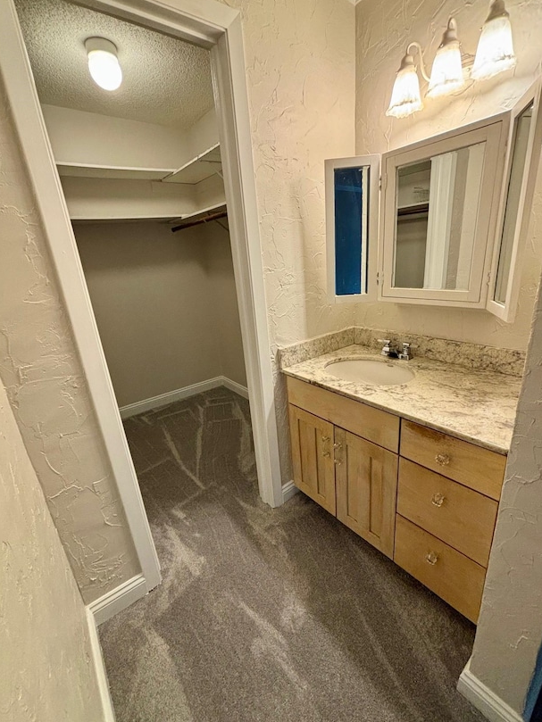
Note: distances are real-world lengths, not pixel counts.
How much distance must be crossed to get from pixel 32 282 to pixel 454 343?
64.0 inches

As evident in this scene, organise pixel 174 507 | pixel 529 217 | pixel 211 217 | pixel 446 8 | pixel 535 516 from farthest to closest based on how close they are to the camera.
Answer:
pixel 211 217
pixel 174 507
pixel 446 8
pixel 529 217
pixel 535 516

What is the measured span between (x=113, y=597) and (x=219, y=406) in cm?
177

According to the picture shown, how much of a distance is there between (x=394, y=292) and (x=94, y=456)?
1.43 meters

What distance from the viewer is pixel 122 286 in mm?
2676

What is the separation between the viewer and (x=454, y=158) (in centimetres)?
119

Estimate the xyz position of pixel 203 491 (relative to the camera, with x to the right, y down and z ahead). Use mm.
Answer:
(-412, 794, 1907)

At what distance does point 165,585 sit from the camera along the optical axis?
138 centimetres

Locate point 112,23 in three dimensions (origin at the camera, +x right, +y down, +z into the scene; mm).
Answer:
(-640, -1370, 1268)

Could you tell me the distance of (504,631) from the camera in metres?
0.80

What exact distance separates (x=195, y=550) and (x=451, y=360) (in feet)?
4.99

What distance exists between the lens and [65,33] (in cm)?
133

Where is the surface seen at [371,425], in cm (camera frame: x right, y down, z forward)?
(39, 25, 120)

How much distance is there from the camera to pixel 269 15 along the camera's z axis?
117 cm

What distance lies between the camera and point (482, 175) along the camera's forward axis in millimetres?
1105

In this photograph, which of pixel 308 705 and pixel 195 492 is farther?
pixel 195 492

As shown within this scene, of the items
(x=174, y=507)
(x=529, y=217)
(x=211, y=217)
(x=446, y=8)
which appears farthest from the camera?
(x=211, y=217)

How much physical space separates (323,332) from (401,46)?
4.14 ft

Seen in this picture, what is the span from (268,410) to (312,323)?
510mm

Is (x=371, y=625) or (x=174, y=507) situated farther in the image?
(x=174, y=507)

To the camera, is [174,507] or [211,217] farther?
[211,217]

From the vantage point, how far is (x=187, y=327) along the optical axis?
3080 millimetres

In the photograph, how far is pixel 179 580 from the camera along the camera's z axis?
139cm
